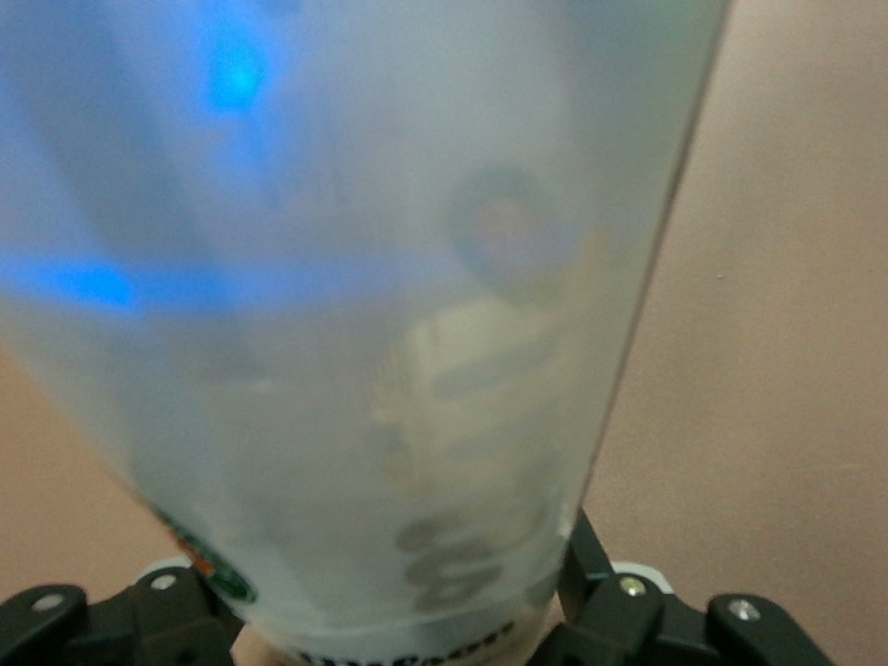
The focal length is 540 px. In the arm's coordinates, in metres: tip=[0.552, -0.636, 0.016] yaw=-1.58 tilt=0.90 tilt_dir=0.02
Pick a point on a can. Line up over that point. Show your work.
Can: pixel (348, 319)
Spot straight below the gripper: (414, 542)
Gap right in the picture ≈ -0.003 m
Gap up in the picture ≈ -0.004 m
Picture right, in the arm's axes = (cos(yaw), sin(yaw)) = (cos(-1.58), sin(-1.58)) = (-0.009, -1.000)
Picture up, in the arm's axes = (-sin(yaw), cos(yaw)) = (1.000, -0.009)
Move = gap right * picture right + gap up * picture up = -0.003 * (-0.009, -1.000) + (-0.004) * (1.000, -0.009) = (-0.004, 0.003) m
Target = tip + move = (0.552, -0.636) + (-0.004, 0.003) = (0.548, -0.633) m
Distance to move = sqrt((-0.004)^2 + 0.003^2) = 0.005 m
Lined up already (within 0.02 m)? 0.005 < 0.02, so yes
